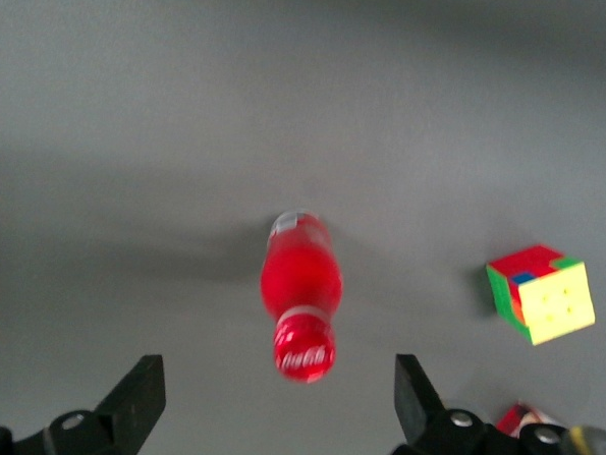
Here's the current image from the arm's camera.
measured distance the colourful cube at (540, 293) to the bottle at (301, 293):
23.1 cm
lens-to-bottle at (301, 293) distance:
20.8 cm
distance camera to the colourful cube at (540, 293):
32.6 cm
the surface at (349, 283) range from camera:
37.3 cm
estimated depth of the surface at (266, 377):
39.3 cm
